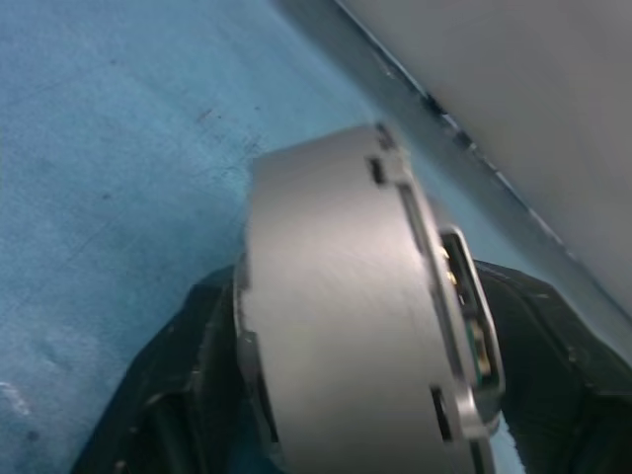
Let me check the distance from the housing seen at [346, 315] to the spot at pixel [335, 448]. Measure in centimetres. Just the number. 2.2
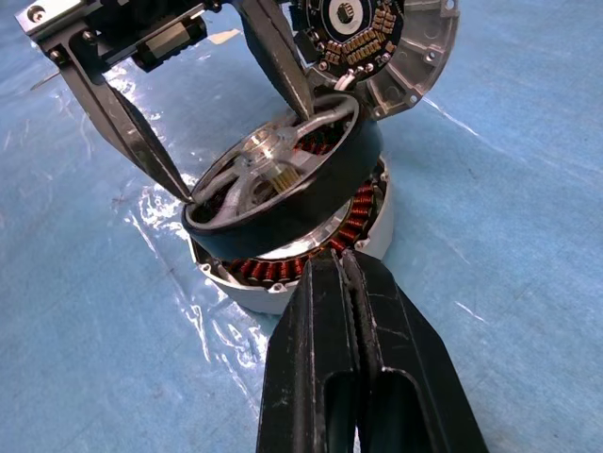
Let me check the distance from the spot at pixel [135, 116] to the spot at pixel [513, 407]. Measure in centimetres. Just the number. 18.1
